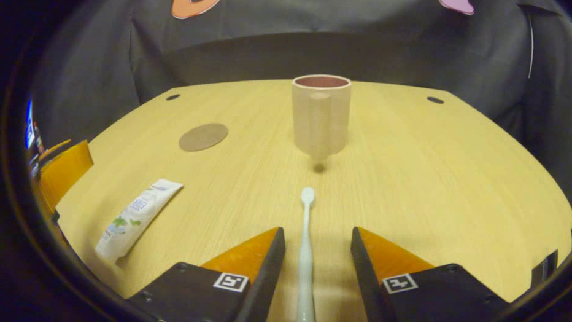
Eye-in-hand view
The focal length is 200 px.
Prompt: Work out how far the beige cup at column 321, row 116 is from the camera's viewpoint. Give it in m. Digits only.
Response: 0.191

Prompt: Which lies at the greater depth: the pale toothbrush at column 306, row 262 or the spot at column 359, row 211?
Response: spot at column 359, row 211

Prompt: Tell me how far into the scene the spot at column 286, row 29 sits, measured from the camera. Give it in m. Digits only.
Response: 0.474

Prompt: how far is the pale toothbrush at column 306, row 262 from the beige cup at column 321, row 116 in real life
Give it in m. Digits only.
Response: 0.157

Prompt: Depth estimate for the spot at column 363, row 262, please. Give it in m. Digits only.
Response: 0.101

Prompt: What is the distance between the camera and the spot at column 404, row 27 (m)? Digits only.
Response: 0.375

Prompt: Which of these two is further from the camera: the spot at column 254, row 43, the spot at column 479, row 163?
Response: spot at column 254, row 43

